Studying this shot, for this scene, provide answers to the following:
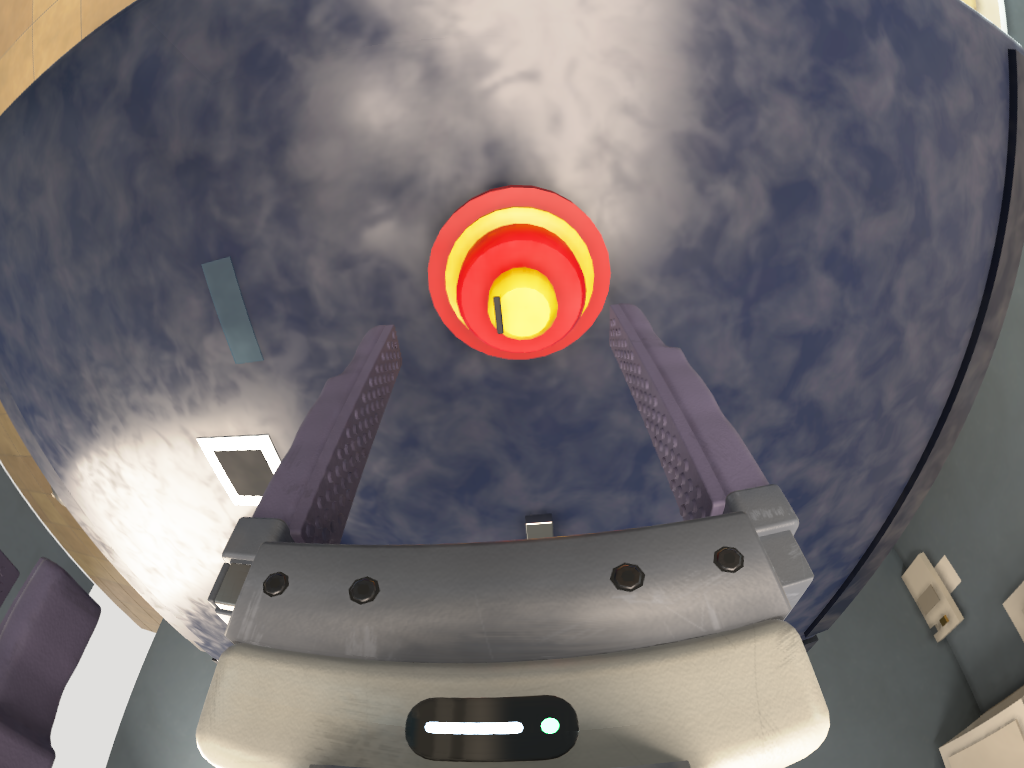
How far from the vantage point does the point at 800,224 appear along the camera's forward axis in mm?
226

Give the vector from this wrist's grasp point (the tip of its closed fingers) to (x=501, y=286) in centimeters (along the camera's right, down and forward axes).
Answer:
(-0.1, -2.4, 2.5)

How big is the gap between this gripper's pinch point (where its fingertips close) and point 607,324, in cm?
11.6

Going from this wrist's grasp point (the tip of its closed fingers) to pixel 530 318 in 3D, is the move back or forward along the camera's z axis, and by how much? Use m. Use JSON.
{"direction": "forward", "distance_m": 0.029}

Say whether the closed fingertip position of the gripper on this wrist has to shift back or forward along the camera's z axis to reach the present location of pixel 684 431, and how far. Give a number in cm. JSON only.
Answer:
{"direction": "back", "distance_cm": 7.1}

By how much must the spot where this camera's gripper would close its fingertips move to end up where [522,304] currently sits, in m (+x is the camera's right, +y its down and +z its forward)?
(0.008, -0.016, 0.026)

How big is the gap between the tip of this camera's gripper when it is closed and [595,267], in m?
0.093

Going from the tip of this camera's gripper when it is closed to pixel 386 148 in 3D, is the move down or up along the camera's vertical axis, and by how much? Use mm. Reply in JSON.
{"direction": "up", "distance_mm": 105}

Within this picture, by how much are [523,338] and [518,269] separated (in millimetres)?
32

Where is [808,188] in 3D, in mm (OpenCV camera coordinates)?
(184, -121, 214)

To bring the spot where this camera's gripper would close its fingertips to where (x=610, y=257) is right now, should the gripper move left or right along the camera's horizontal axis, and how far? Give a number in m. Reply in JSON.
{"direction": "right", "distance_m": 0.059}

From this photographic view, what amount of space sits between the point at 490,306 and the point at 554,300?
29 mm

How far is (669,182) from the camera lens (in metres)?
0.218

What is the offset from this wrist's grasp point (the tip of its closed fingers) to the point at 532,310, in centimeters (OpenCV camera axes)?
(1.2, -1.3, 2.7)

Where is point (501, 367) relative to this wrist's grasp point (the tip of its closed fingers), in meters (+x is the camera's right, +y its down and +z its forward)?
(-0.003, 0.009, 0.111)

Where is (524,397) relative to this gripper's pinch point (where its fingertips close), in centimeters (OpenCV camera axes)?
(1.2, 2.8, 12.4)

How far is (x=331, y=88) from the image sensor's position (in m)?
0.186

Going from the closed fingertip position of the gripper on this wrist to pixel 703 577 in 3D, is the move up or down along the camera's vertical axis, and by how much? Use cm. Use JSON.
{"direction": "down", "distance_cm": 4.6}

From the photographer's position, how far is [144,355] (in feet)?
0.870

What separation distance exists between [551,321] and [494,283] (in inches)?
1.24
